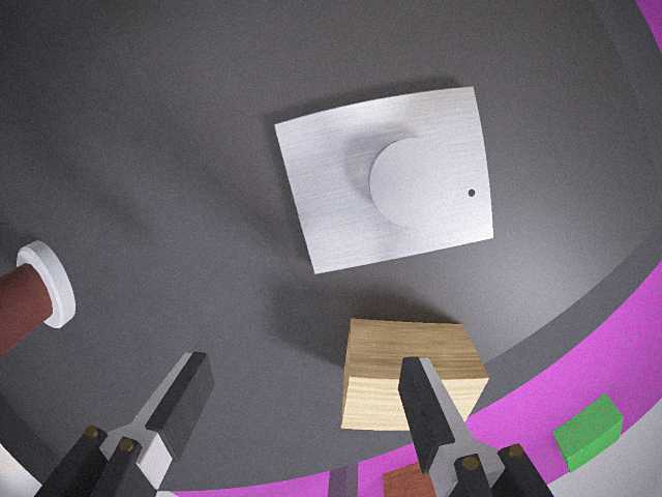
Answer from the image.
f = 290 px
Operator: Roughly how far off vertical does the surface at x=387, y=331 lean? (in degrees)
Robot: 0
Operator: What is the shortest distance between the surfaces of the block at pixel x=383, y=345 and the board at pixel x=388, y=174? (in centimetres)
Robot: 3.8
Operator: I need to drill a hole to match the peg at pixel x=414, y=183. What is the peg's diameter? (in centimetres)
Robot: 4.0
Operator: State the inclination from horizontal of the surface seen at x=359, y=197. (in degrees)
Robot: 0
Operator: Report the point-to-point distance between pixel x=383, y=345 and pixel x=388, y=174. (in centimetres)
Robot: 9.1
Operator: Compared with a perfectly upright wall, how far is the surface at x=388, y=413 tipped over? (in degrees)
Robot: 90
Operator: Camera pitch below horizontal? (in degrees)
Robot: 69
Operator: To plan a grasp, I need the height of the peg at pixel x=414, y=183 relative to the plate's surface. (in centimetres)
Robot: 1.3
